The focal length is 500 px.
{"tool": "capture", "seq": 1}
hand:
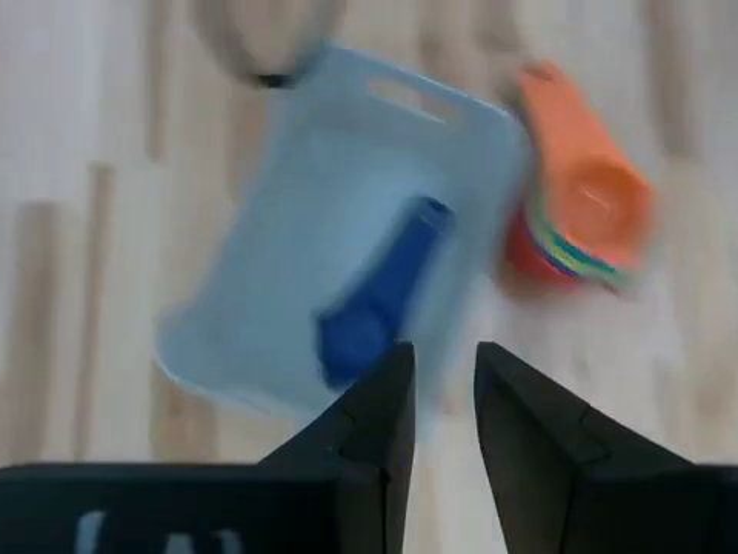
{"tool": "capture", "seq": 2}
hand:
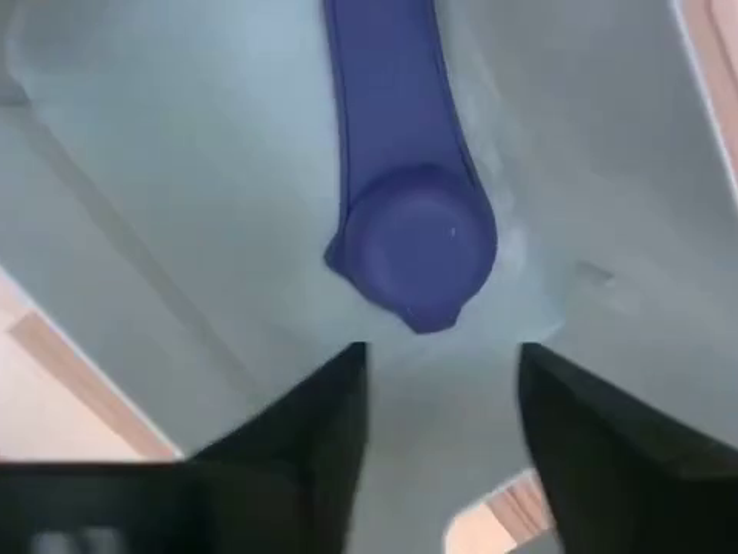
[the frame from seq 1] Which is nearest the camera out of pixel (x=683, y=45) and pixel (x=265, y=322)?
Pixel (x=265, y=322) is closer.

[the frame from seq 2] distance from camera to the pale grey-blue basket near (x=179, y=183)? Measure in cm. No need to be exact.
Estimated at 16 centimetres.

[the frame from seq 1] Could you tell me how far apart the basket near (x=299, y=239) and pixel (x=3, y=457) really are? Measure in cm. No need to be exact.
approx 22 centimetres

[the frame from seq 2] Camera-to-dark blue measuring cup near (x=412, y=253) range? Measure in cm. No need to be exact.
Roughly 16 centimetres from the viewpoint.

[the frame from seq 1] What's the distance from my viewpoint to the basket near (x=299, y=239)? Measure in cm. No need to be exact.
Depth: 34 centimetres.

